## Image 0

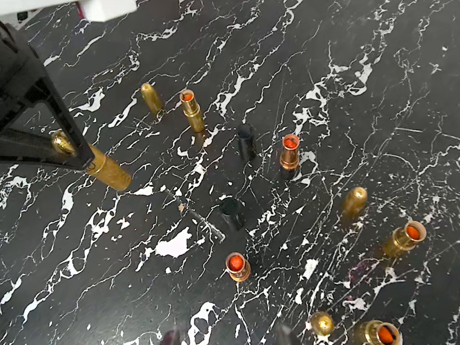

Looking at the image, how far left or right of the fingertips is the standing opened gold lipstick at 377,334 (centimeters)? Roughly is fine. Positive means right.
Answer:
+12
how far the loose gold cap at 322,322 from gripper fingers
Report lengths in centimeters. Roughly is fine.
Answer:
20
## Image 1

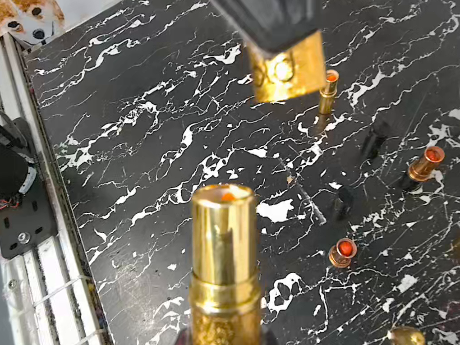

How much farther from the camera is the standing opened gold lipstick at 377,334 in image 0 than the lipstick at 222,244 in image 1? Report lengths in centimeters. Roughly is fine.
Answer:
18
